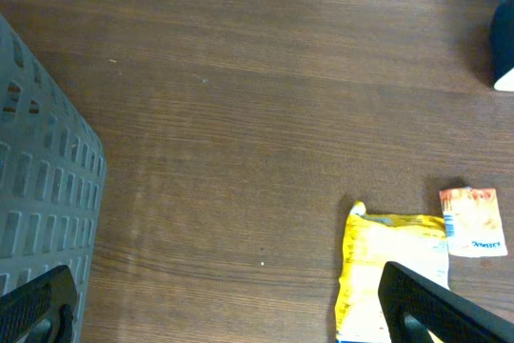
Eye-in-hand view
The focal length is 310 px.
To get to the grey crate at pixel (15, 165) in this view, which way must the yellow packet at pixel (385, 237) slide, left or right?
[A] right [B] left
B
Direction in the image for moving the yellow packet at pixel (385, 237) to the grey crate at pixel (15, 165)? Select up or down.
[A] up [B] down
A
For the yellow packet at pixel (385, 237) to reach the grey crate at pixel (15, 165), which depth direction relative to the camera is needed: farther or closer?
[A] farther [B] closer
B
